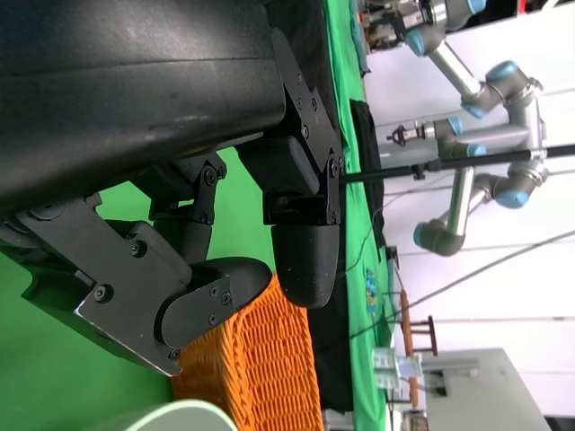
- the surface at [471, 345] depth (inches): 74.4
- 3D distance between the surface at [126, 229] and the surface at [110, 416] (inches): 9.1
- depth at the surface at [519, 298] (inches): 70.3
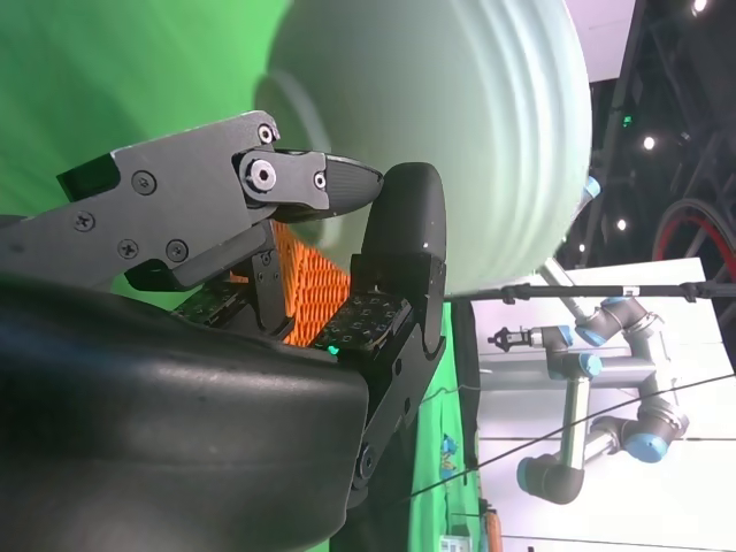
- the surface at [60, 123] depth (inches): 10.3
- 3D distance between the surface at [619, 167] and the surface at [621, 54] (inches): 127.8
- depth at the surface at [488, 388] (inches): 68.0
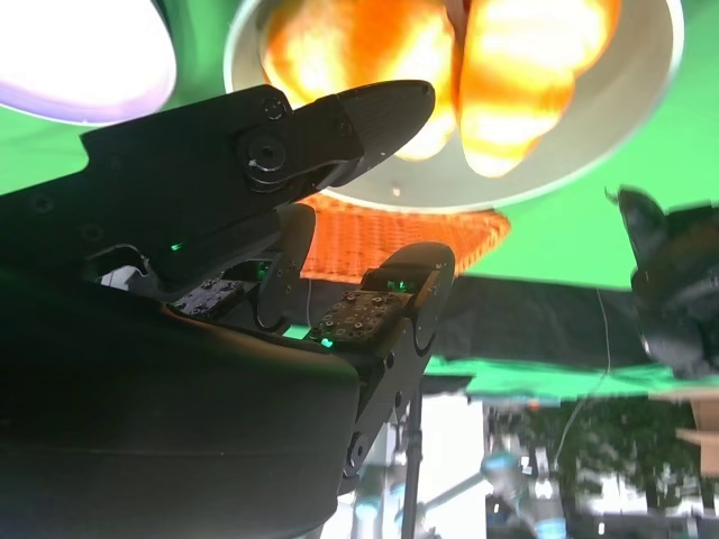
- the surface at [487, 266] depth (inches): 25.2
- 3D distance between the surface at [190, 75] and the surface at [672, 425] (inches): 178.6
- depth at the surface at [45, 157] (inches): 16.9
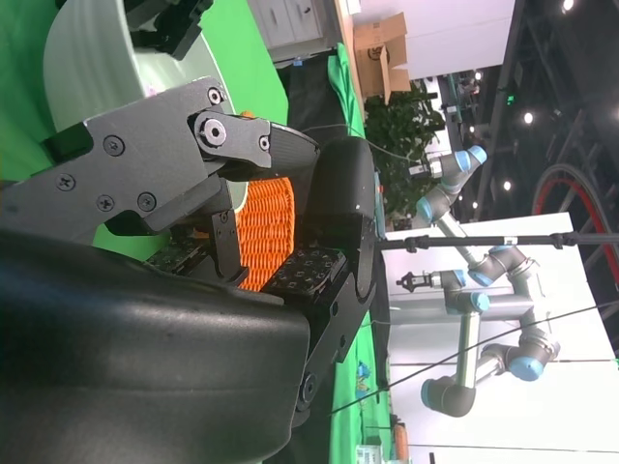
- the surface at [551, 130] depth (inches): 188.3
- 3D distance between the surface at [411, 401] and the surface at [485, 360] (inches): 19.1
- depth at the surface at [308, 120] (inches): 48.2
